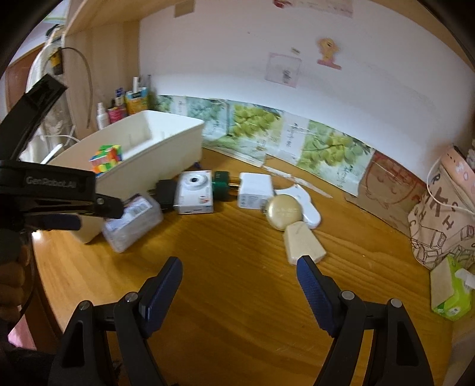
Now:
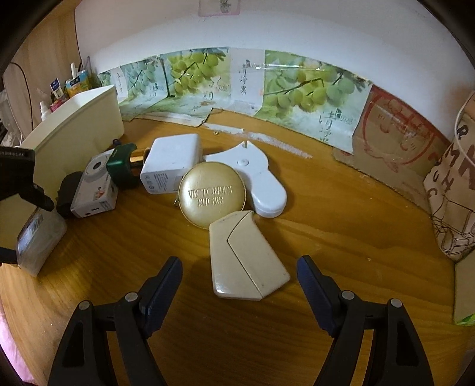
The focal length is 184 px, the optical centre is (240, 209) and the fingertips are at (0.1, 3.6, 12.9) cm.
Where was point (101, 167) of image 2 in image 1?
[199, 182]
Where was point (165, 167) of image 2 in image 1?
[256, 192]
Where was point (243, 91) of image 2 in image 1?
[288, 144]
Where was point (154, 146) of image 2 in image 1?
[243, 177]
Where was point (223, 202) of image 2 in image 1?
[291, 216]
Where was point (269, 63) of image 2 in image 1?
[310, 129]
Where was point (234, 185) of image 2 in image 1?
[297, 208]
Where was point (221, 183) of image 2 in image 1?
[291, 206]
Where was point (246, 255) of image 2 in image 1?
[307, 243]
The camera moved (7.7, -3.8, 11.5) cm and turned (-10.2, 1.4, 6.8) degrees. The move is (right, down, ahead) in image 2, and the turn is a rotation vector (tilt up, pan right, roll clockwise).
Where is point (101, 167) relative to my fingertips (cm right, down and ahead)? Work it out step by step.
Same point in image 1: (199, 182)
Lens distortion: too large to triangulate
Estimated depth ≈ 15.7 cm
Right of the camera ≈ -15.5 cm
Down from the camera ≈ -4.8 cm
Offset = (right, down, depth) - fingertips = (-15.5, -4.8, 15.7) - (0.1, 3.6, 12.9) = (-15.6, -8.4, 2.8) cm
Would the fingertips close on that exact spot? no
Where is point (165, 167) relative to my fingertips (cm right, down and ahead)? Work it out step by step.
Same point in image 1: (256, 192)
Lens distortion: too large to triangulate
Estimated depth ≈ 14.7 cm
Right of the camera ≈ -6.5 cm
Down from the camera ≈ -3.7 cm
Offset = (right, down, depth) - fingertips = (-6.5, -3.7, 14.7) - (0.1, 3.6, 12.9) = (-6.6, -7.3, 1.8) cm
Would the fingertips close on that exact spot? no
